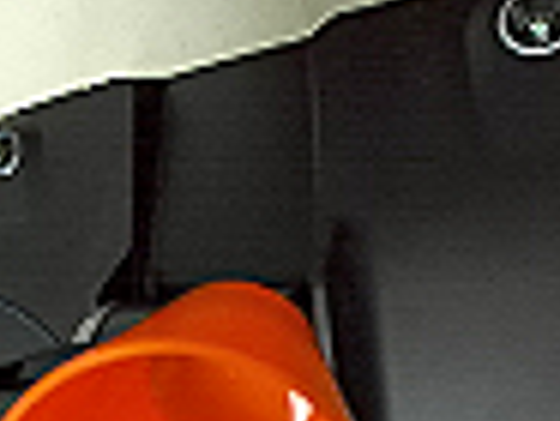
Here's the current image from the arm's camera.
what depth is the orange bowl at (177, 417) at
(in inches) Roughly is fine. The z-distance from the camera to the orange bowl at (177, 417) is 7in.
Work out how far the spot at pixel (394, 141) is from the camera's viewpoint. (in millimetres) The spot at pixel (394, 141) is at a depth of 435mm.
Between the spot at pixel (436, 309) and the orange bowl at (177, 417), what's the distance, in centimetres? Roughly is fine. The spot at pixel (436, 309) and the orange bowl at (177, 417) are 27cm apart.
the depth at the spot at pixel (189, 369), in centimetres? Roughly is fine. In camera coordinates, the spot at pixel (189, 369) has a depth of 17cm.
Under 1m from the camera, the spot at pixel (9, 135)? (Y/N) Y
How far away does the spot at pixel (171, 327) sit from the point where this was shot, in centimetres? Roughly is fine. From the lens, the spot at pixel (171, 327) is about 13cm away.
